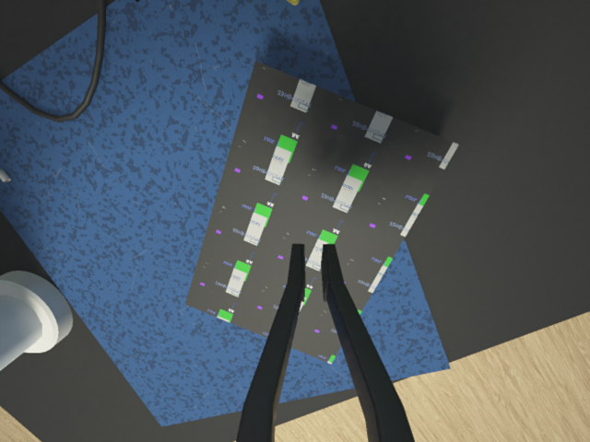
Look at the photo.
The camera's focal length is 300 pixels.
fingertip-to-book lateral offset = Right: 0.003 meters
fingertip-to-point (143, 111) lateral offset = Left: 0.127 meters
fingertip-to-point (194, 230) lateral offset = Left: 0.097 meters
fingertip-to-point (110, 396) lateral offset = Left: 0.229 meters
the book camera distance = 0.208 meters
point (143, 111) depth from viewpoint = 0.236 meters
